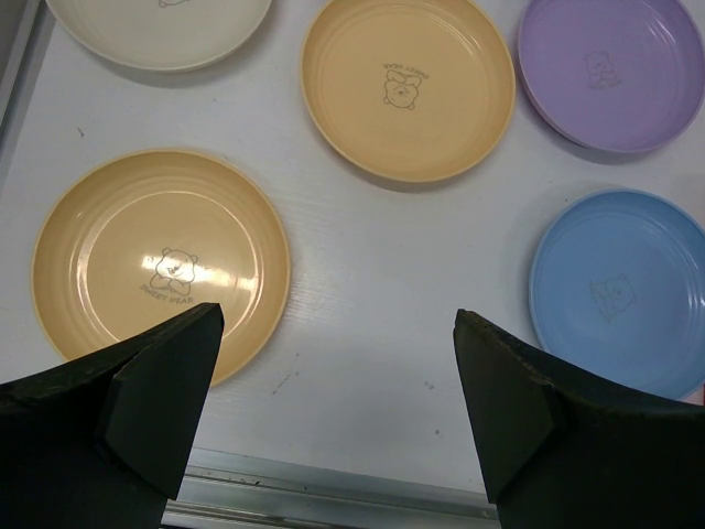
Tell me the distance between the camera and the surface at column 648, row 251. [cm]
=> 42.0
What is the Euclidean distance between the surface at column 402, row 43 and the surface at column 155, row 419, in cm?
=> 41.1
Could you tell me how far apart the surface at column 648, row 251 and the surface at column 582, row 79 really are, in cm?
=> 18.4
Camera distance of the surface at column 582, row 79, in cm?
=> 43.3
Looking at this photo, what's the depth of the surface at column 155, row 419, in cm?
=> 10.4
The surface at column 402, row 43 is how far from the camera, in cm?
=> 41.4
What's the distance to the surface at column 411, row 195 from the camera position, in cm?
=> 39.9
